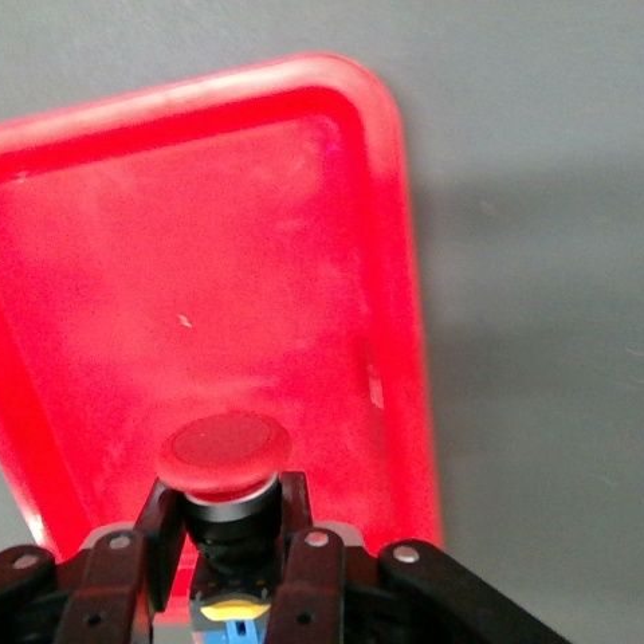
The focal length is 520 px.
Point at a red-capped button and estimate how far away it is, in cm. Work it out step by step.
Location: (218, 459)
Edges: (157, 471), (290, 445)
Size in pixels = √((290 - 157)² + (471 - 445)²) = 136 px
True size ≈ 3.7 cm
Distance = focal length × true size / size in pixels = 520 × 3.7 / 136 = 14.1 cm
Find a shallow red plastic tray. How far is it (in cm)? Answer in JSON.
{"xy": [137, 264], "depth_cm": 29.3}
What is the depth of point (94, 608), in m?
0.09
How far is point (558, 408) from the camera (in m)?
0.30
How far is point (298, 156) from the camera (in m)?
0.26
